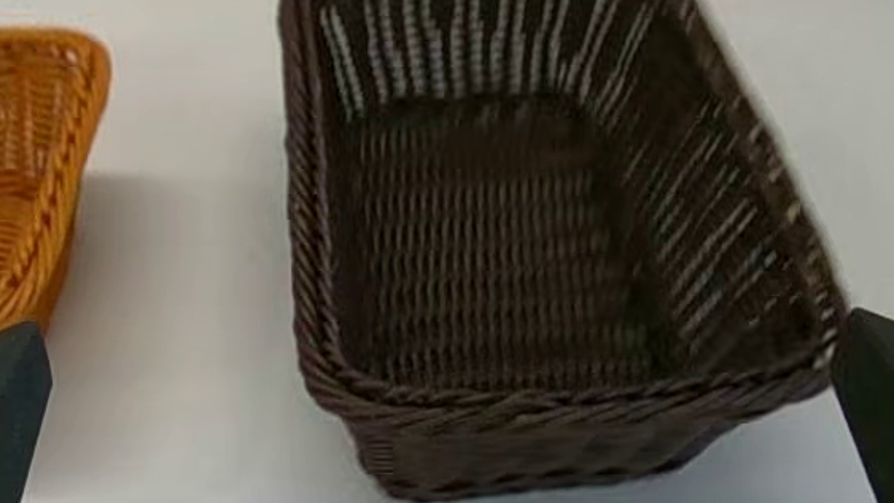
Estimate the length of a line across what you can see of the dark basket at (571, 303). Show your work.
Real size: about 19.2 cm
Opposite edges: (291, 229), (797, 197)
Size in the image = sqrt((797 - 291)^2 + (229 - 197)^2) = 507 px
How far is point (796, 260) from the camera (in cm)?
37.0
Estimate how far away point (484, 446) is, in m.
0.36
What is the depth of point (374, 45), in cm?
52.6
